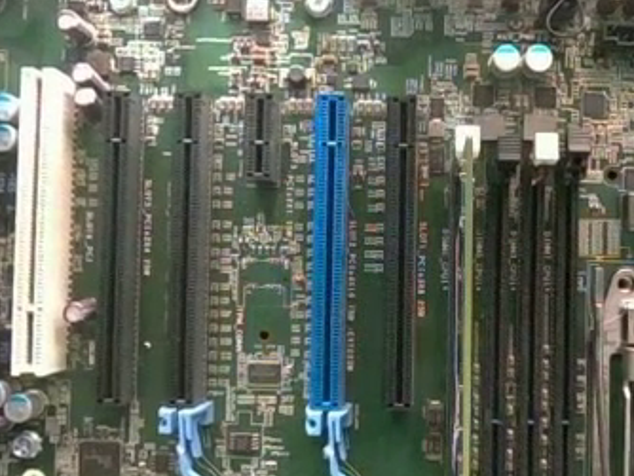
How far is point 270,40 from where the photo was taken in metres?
0.23

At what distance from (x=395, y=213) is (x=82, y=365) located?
0.337 ft

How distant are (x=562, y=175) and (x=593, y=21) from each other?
0.05 meters

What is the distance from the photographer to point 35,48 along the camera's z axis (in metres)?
0.24

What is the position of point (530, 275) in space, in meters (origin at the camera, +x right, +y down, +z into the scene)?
(0.063, 0.011, 0.214)

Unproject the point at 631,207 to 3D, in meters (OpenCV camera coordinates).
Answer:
(0.093, -0.009, 0.210)

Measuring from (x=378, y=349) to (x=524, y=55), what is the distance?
0.10 metres

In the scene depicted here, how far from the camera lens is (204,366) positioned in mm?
224

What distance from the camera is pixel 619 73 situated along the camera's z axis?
0.708ft

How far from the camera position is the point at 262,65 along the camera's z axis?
0.752 ft

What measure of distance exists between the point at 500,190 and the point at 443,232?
0.02 metres

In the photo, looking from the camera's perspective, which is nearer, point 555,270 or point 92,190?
point 555,270

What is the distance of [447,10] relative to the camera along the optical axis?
0.22m

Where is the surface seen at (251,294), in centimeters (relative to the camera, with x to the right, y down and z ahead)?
(-1.9, 1.7, 22.6)

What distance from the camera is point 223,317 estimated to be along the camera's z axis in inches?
8.94

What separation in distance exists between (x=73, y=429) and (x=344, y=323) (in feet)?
0.28

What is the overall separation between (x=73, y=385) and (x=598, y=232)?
6.39 inches

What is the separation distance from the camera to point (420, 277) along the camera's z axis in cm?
22.0

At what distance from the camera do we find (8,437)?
0.23 meters
